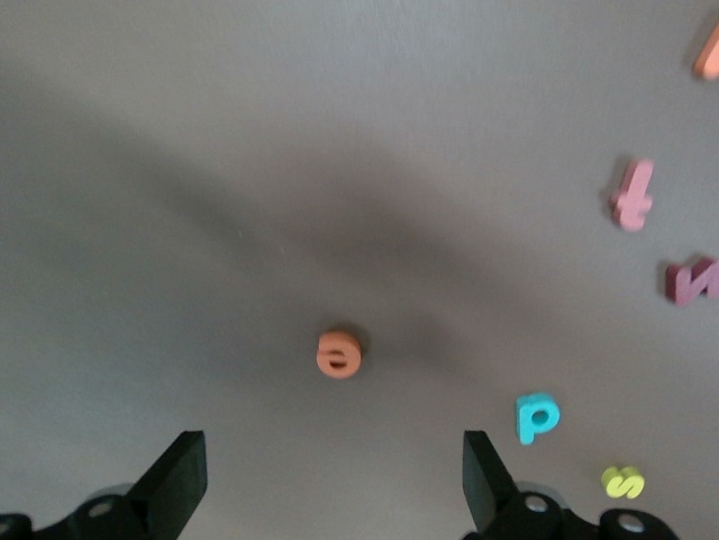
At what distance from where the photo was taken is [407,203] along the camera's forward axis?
0.719 ft

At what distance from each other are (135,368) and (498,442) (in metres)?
0.229

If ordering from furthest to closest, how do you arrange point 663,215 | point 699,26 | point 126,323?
point 126,323 > point 663,215 > point 699,26

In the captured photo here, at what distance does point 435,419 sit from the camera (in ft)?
0.892

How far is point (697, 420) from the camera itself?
27.2cm

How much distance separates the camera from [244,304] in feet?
0.789

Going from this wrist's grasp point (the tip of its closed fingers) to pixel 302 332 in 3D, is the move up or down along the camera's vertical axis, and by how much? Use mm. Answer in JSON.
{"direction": "up", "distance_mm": 30}

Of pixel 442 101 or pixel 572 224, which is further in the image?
pixel 572 224

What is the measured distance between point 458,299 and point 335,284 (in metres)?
0.068

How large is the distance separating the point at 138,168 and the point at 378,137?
0.118 metres

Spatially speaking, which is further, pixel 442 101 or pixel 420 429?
pixel 420 429

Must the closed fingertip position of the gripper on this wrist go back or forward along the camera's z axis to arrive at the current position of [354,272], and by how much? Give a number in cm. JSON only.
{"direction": "forward", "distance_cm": 6.9}

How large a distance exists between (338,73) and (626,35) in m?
0.129

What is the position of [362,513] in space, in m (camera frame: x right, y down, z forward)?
(0.000, 0.167, 0.304)

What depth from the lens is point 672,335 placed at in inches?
9.79

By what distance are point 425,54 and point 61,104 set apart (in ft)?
0.556

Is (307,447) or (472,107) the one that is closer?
(472,107)

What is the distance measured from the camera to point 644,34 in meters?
0.191

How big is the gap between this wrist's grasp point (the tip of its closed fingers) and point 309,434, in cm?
12.1

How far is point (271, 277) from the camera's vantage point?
0.234m

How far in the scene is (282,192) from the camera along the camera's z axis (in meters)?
0.217

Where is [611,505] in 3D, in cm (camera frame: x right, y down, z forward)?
(17.4, 16.1, 30.1)

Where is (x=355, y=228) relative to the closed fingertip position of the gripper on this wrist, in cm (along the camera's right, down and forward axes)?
(0.7, -8.6, 6.0)

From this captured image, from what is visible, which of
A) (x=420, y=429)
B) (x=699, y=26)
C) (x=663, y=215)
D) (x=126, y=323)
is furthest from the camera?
(x=420, y=429)

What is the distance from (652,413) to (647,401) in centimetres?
1.1

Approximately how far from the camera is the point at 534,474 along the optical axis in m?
0.290

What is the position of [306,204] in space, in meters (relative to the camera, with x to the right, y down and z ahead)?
(-0.029, -0.036, 0.219)
